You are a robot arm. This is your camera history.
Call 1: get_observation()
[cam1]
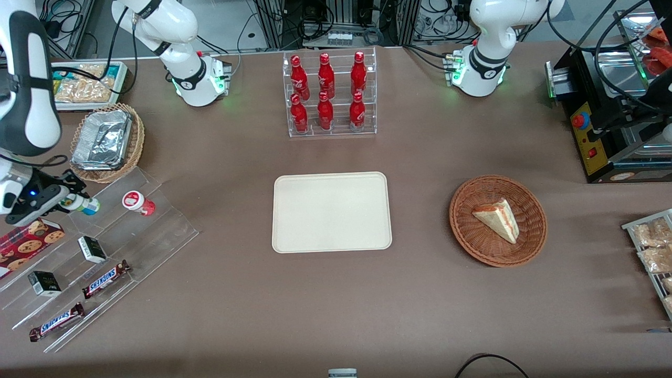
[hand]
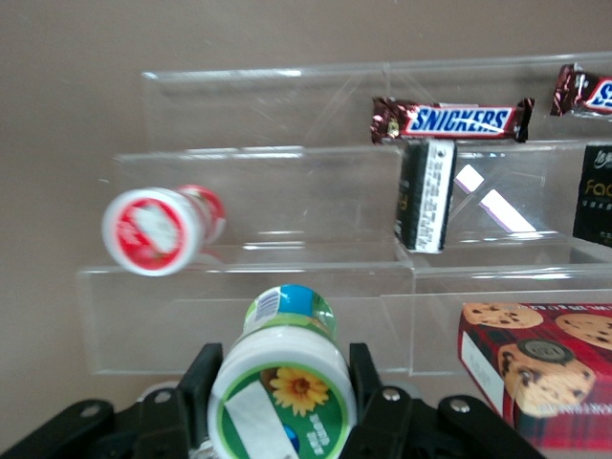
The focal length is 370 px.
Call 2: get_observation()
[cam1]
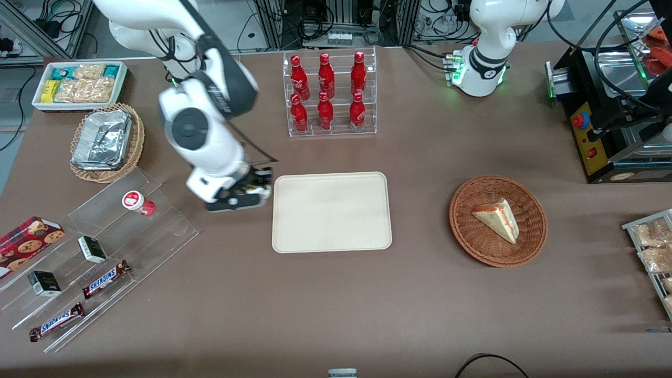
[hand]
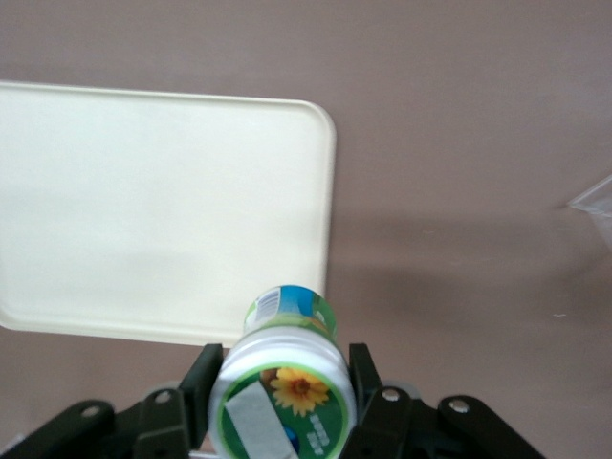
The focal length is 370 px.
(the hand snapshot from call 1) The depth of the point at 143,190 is 22.3 cm.
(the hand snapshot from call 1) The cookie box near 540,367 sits 17.3 cm from the camera.
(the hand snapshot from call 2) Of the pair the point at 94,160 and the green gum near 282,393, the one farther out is the point at 94,160.
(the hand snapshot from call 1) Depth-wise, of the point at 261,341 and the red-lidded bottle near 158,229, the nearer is the point at 261,341.
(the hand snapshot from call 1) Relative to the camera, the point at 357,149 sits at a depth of 38.0 cm.
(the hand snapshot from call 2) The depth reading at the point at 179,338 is 42.3 cm.
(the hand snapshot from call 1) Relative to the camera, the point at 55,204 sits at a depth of 40.1 cm.
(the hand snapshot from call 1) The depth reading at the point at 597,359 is 17.9 cm.
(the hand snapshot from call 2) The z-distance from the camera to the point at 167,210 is 39.0 cm.
